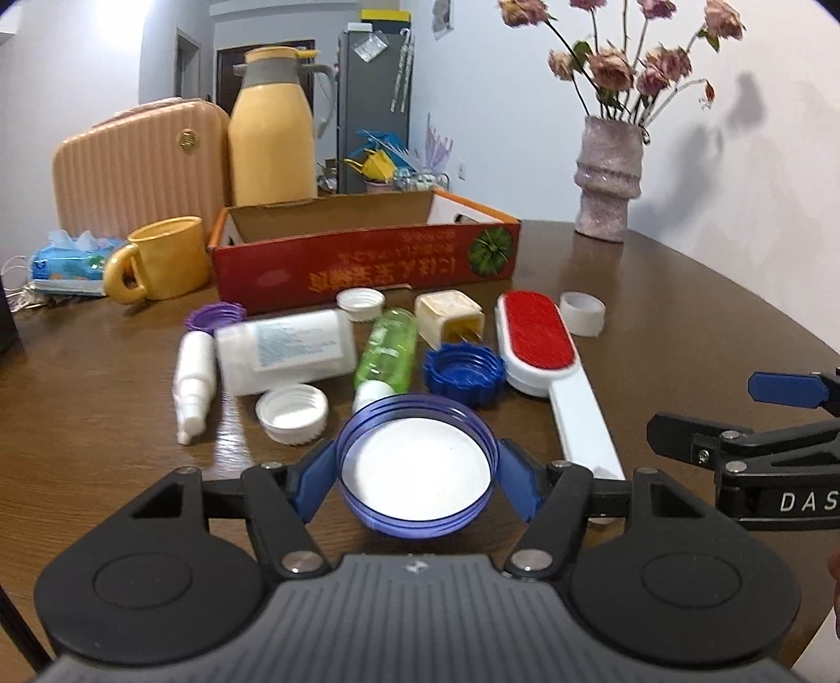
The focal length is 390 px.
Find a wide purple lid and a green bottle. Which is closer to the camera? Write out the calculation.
Wide purple lid: pixel (414, 466), depth: about 14.7 cm
Green bottle: pixel (389, 348), depth: about 26.1 cm
Depths: 14.7 < 26.1
Closer: wide purple lid
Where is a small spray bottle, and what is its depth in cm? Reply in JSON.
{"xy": [194, 384], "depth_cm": 22.3}
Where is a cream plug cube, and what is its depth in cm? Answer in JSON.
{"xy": [450, 315], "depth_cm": 29.6}
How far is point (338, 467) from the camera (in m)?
0.139
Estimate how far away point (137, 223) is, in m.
0.464
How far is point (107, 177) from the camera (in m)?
0.408
